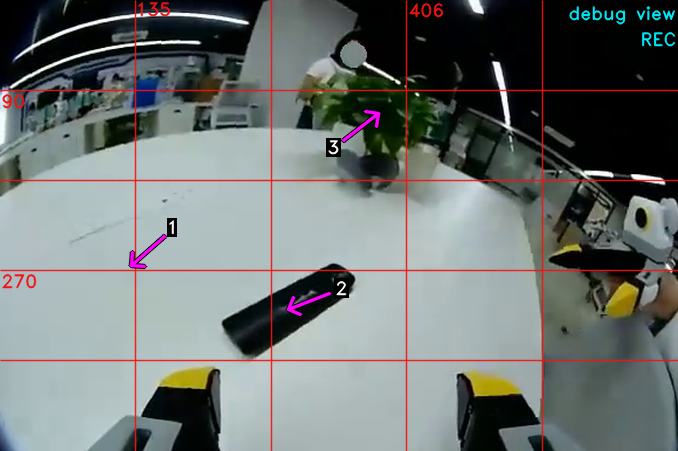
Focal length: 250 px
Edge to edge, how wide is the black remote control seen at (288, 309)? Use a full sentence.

To grasp the black remote control seen at (288, 309), the gripper must open about 1.6 inches.

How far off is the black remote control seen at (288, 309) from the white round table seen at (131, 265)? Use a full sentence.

The estimated distance from the black remote control seen at (288, 309) to the white round table seen at (131, 265) is 7.8 inches.

